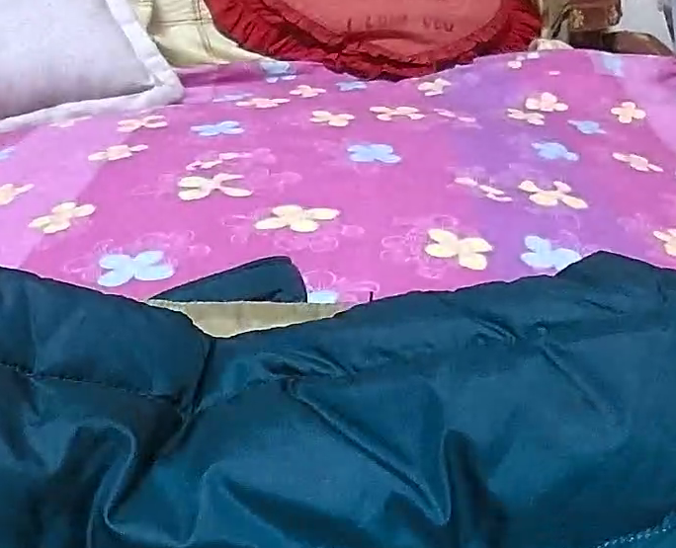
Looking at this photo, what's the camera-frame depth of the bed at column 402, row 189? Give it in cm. 37.8
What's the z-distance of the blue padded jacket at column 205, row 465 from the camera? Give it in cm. 11.2
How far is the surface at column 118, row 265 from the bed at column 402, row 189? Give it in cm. 17.7
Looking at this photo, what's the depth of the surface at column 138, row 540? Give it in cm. 10.4
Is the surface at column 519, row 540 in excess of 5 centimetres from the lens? yes
